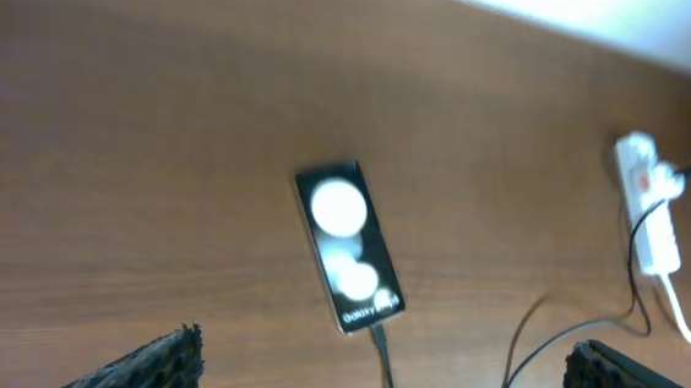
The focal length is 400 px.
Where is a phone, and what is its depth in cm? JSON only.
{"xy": [355, 261], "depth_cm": 38.7}
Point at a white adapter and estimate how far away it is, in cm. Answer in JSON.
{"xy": [652, 181], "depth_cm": 54.4}
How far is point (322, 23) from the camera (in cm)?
44.7
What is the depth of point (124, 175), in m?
0.328
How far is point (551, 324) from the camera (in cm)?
47.5
